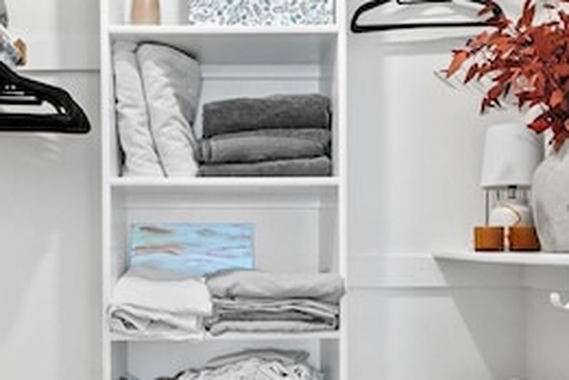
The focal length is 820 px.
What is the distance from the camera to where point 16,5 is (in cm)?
253

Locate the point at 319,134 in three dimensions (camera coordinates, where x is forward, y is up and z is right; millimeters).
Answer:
(2253, 149, 93)

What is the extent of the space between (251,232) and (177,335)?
0.51 metres

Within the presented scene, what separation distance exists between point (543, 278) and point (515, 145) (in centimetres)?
44

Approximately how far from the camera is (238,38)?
7.24 feet

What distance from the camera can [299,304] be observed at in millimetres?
2148

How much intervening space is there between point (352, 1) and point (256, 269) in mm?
891

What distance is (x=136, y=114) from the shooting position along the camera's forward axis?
2.18 meters

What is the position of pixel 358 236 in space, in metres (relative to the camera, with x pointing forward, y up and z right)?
(2.56, -0.15, 0.23)

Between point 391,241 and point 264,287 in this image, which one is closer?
point 264,287

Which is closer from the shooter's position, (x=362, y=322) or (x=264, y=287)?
(x=264, y=287)

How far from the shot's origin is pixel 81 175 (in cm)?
251

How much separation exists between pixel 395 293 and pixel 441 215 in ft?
0.94

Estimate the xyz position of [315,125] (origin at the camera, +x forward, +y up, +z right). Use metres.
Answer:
(2.27, 0.17, 0.08)

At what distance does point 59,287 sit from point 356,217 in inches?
37.4

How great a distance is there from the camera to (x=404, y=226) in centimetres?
258

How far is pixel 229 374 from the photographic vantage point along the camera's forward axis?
226 centimetres

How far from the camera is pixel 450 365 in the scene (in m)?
2.57

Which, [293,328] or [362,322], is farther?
[362,322]

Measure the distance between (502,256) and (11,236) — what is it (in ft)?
4.79

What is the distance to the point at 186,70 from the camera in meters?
2.28
